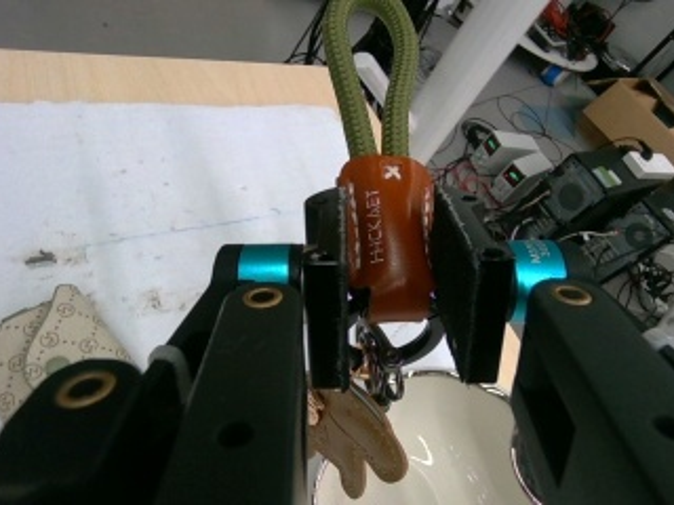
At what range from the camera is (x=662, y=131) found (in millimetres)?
1899

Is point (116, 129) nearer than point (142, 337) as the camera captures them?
No

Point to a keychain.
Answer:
[386,240]

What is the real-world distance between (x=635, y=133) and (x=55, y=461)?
2.418 metres

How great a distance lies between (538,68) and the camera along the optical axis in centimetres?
245.2

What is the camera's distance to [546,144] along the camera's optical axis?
201.0 centimetres

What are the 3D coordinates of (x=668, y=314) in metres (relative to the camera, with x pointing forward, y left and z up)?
(1.543, -1.155, -0.217)

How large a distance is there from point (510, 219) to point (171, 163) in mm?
1335

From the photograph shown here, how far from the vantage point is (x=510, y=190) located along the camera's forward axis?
1.533 meters

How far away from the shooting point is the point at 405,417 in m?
0.247

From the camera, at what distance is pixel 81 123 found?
1.188 ft

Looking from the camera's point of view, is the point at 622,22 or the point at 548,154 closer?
the point at 548,154

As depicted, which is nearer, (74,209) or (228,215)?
(74,209)

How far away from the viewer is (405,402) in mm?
241

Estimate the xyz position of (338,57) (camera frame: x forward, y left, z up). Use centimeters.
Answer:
(12.0, 0.0, 5.1)

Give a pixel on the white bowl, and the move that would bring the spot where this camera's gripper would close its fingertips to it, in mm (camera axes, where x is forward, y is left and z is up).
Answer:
(456, 442), offset (140, -53, -100)

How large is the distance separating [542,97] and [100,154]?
2.383m

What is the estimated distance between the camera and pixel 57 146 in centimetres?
34.2

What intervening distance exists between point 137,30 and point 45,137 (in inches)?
54.25
